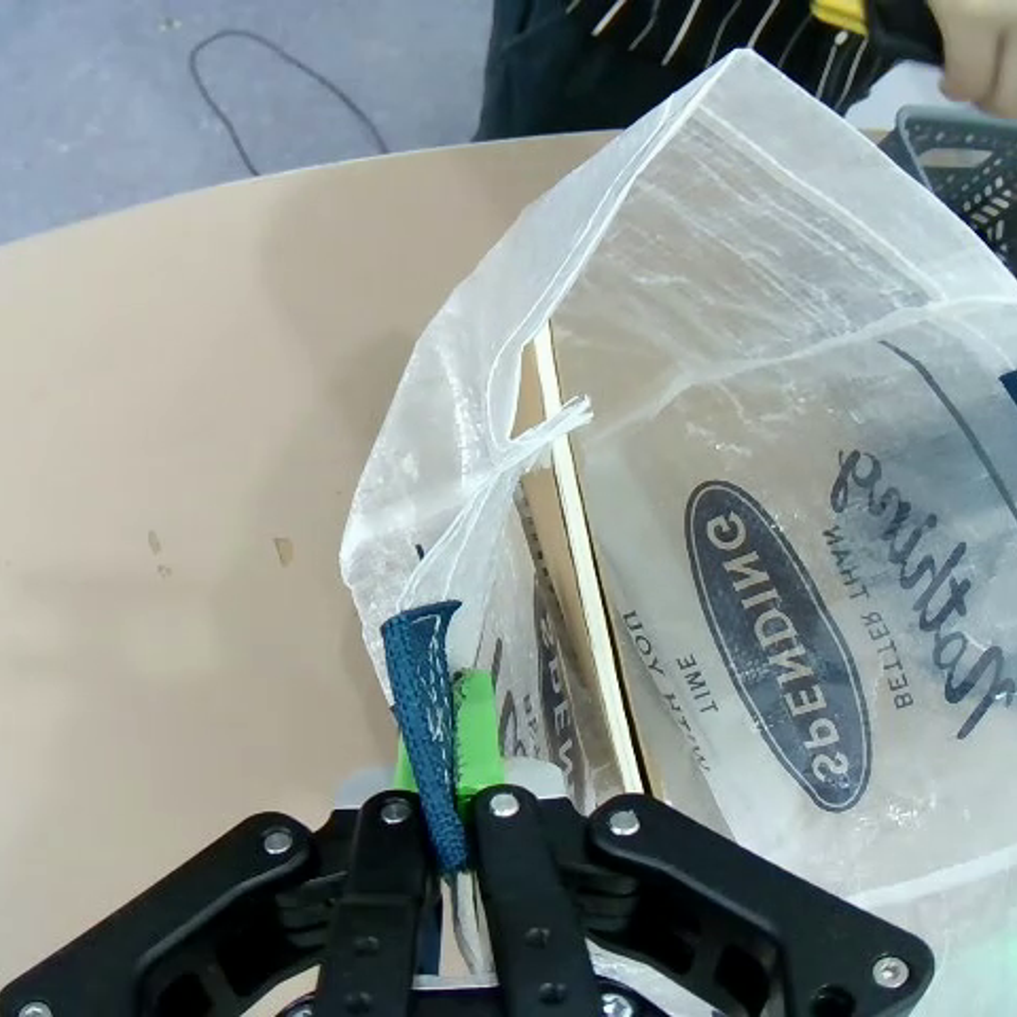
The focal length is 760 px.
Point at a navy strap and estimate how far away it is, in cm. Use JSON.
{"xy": [414, 634], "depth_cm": 12.2}
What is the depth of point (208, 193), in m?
0.34
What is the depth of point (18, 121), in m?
1.16
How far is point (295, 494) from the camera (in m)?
0.34
